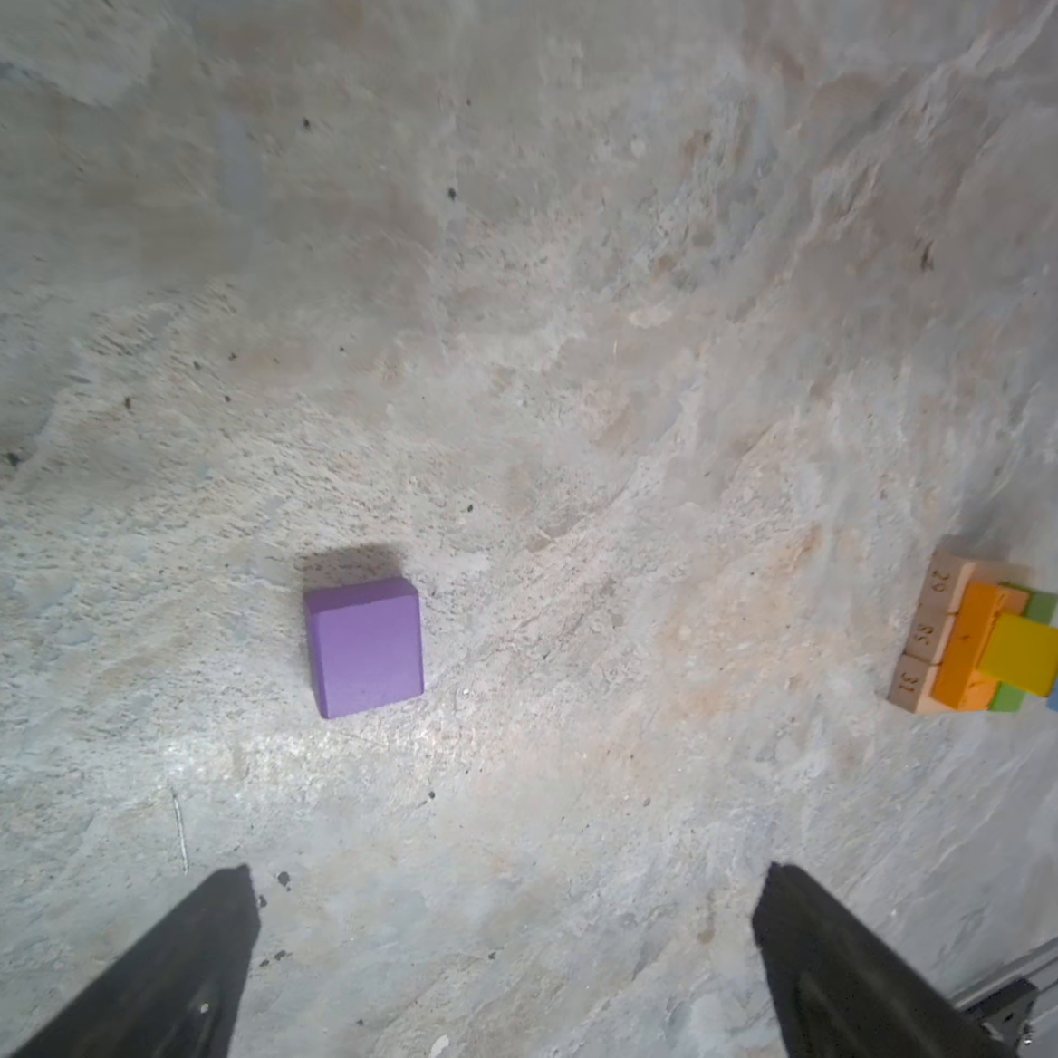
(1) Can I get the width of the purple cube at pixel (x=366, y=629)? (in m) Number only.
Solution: 0.029
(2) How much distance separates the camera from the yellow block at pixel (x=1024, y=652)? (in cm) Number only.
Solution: 27.4
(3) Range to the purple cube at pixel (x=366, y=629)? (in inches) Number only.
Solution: 6.4
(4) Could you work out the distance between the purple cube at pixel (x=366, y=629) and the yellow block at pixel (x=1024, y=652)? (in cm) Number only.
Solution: 29.5
